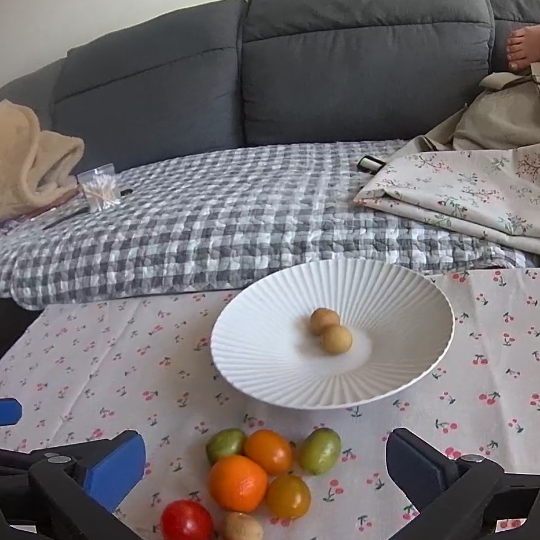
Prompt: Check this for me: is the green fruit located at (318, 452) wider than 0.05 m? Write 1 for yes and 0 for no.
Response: 0

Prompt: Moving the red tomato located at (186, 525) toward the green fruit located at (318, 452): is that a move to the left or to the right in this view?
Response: right

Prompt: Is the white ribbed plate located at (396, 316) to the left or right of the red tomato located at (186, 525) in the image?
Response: right

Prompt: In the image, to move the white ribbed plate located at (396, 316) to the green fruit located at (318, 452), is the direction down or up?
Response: down

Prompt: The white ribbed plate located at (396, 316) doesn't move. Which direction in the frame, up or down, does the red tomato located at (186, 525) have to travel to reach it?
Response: up

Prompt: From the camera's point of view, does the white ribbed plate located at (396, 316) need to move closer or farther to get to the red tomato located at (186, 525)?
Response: closer

